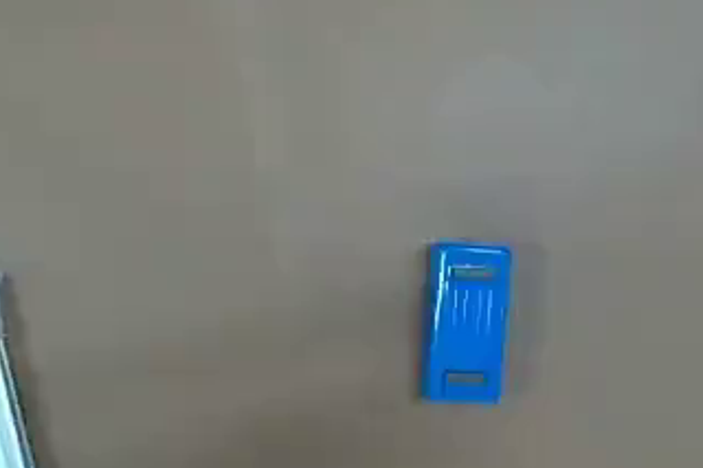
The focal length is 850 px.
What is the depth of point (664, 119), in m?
0.590
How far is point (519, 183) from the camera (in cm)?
59.6
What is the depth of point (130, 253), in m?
0.605
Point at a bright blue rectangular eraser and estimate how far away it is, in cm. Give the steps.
Location: (471, 273)
Edges: (463, 400), (472, 242)
Size in the image = √((472 - 463)² + (400 - 242)²) = 158 px
Real size ≈ 10.7 cm
Distance = focal length · real size / size in the image = 850 · 10.7 / 158 = 57.6 cm
